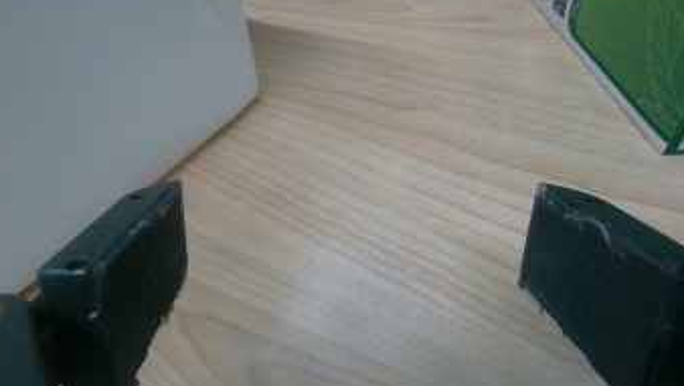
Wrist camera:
[request] Under 20 centimeters from the camera, the spot at [563, 366]?
[reply] Yes
[request] Which is further off, the spot at [164, 19] or the spot at [504, 71]? Use a full sentence.
[reply] Of the spot at [164, 19] and the spot at [504, 71], the more remote from the camera is the spot at [504, 71].
[request] Estimate the camera's range to the spot at [124, 45]. I need it in centimeters. Use a full sentence.
[reply] Along the camera's viewing axis, the spot at [124, 45] is 13.8 centimeters out.
[request] between the spot at [608, 81] and the spot at [672, 259] which is further from camera
Use a full sentence.
[reply] Between the spot at [608, 81] and the spot at [672, 259], the one lying at greater depth is the spot at [608, 81].
[request] Estimate depth: the spot at [39, 193]. I need it in centimeters. Tell me briefly.
[reply] The depth at the spot at [39, 193] is 13.1 centimeters.
